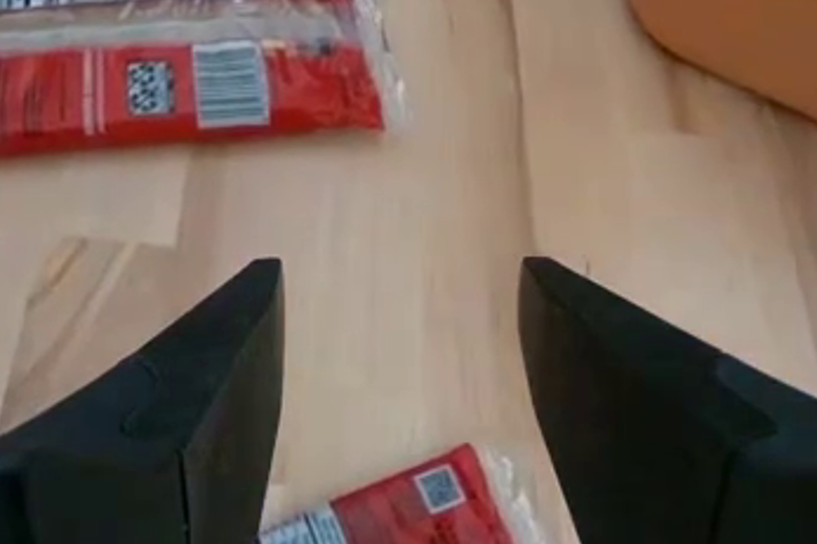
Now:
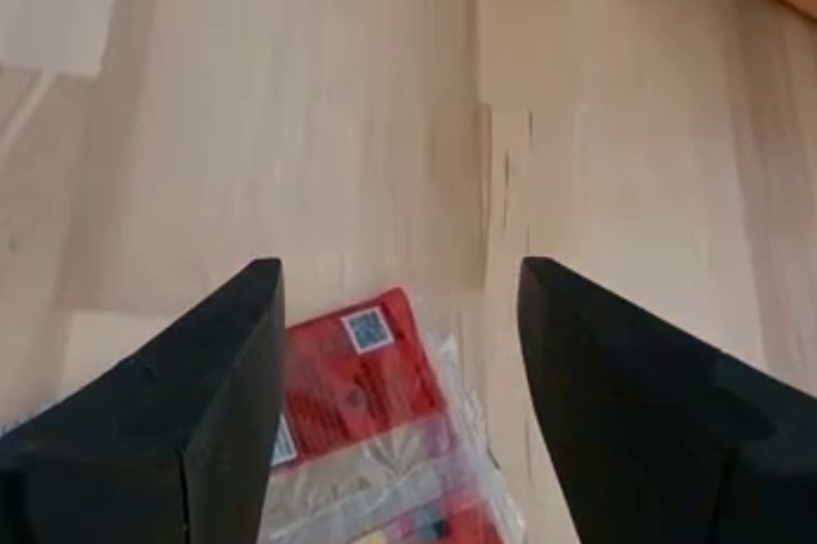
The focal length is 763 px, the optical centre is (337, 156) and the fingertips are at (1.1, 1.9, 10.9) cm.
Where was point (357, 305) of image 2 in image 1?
[427, 462]
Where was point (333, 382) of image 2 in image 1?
out of view
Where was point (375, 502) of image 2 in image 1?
out of view
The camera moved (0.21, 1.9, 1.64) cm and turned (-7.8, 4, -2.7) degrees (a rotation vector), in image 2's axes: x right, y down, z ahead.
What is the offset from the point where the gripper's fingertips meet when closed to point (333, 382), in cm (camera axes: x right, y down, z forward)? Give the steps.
In image 1: out of view, so can't triangulate
Estimated depth ≈ 23.4 cm
Right of the camera = (x - centre x) · depth / focal length = (333 - 337) · 23.4 / 763 = -0.1 cm
Down from the camera = (y - centre y) · depth / focal length = (382 - 156) · 23.4 / 763 = 6.9 cm
From the fingertips = (right, down, depth) - fingertips = (-0.1, 6.9, 23.4) - (1.1, 1.9, 10.9) = (-1.2, 5.0, 12.5) cm
If I closed now, would that point be between the fingertips? no
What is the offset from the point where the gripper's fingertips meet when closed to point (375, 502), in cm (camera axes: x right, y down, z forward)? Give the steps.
In image 1: out of view, so can't triangulate
Estimated depth ≈ 22.3 cm
Right of the camera = (x - centre x) · depth / focal length = (375 - 337) · 22.3 / 763 = 1.1 cm
Down from the camera = (y - centre y) · depth / focal length = (502 - 156) · 22.3 / 763 = 10.1 cm
From the fingertips = (right, down, depth) - fingertips = (1.1, 10.1, 22.3) - (1.1, 1.9, 10.9) = (0.0, 8.2, 11.4) cm
If I closed now, would that point be between the fingertips? no
